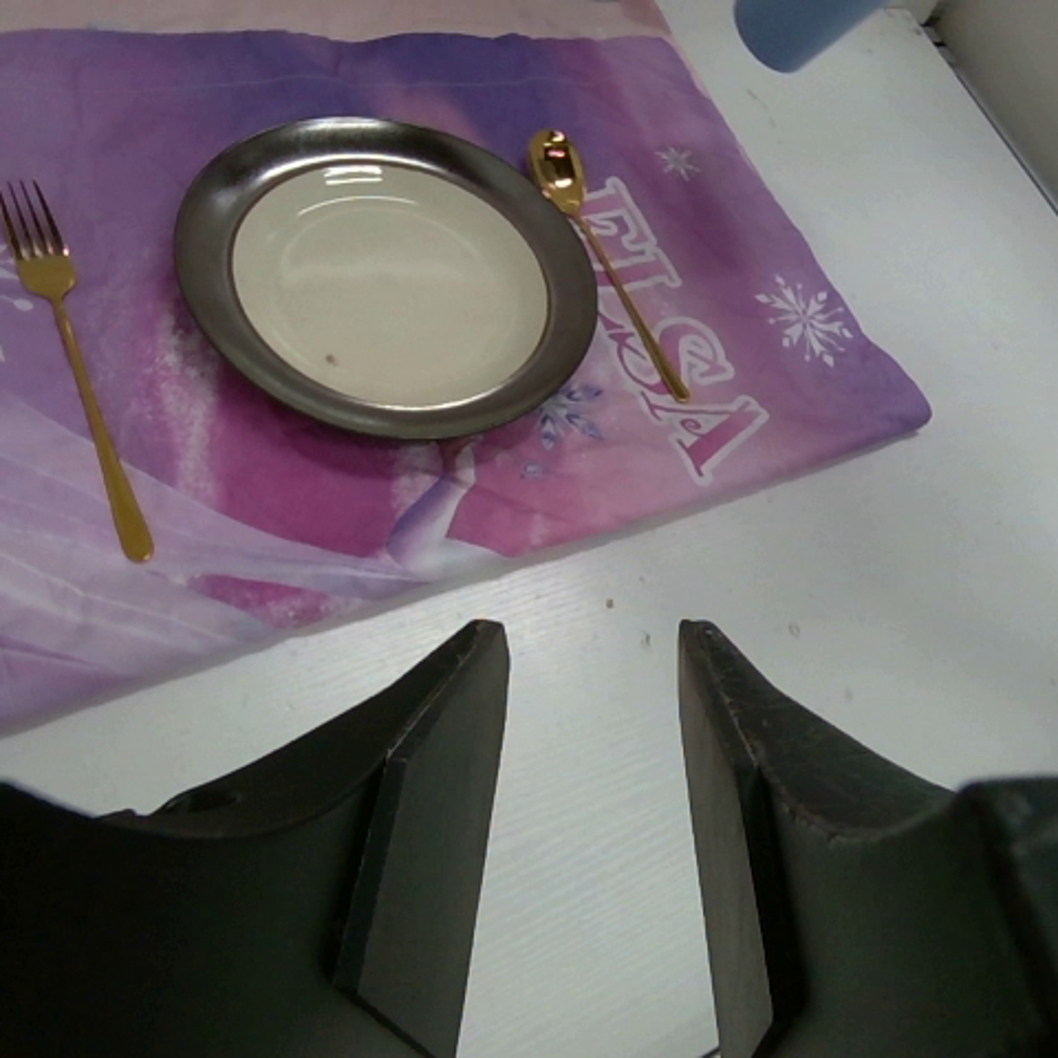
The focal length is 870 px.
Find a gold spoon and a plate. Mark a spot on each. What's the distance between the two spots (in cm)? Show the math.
Gold spoon: pixel (554, 159), depth: about 55.5 cm
Plate: pixel (378, 270), depth: about 48.5 cm
Offset in the image plane: about 13.3 cm
Depth offset = 55.5 - 48.5 = 7.0 cm
Distance = sqrt(offset in the image plane^2 + depth offset^2) = sqrt(13.3^2 + 7.0^2) = 15.0 cm
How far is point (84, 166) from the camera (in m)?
0.454
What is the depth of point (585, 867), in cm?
39.1
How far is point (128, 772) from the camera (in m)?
0.348
